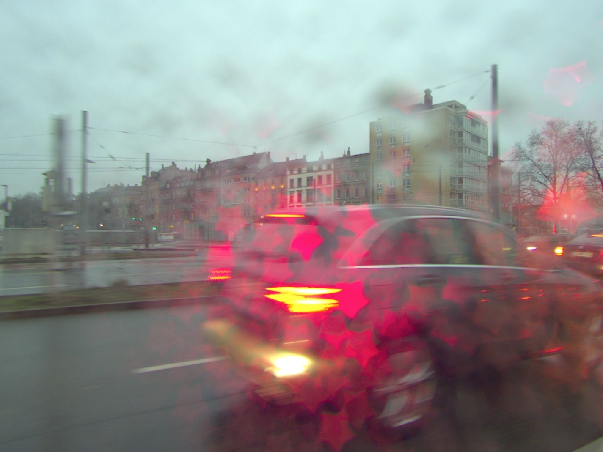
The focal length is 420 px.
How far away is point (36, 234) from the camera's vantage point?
17.7 metres

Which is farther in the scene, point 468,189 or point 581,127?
point 468,189

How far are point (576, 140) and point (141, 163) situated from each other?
91.2 ft

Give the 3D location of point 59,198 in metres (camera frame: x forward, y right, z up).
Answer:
(8.14, -4.89, 0.54)

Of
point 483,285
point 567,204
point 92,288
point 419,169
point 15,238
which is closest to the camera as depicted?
point 483,285

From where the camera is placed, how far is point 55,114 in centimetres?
750

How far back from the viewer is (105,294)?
7.47 meters

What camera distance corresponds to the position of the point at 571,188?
60.1 feet

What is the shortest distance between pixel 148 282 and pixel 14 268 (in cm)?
1122

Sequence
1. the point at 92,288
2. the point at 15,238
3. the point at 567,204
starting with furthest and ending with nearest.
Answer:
the point at 567,204, the point at 15,238, the point at 92,288

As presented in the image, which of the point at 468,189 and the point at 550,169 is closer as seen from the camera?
the point at 550,169

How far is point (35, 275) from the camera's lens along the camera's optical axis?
17611mm

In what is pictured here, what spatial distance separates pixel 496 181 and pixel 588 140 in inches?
228

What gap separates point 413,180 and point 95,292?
7536cm

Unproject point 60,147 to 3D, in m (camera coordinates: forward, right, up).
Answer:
(7.60, -4.54, 1.43)

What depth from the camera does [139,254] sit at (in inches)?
756

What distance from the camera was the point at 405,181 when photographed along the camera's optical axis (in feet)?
261

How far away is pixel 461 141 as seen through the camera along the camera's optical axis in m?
77.0

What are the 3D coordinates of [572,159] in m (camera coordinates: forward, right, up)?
(18.26, 11.42, 2.70)

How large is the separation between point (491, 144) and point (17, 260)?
1955 centimetres

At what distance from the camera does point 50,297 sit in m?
7.07

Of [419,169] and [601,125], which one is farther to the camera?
[419,169]

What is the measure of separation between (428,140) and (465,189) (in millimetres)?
11305
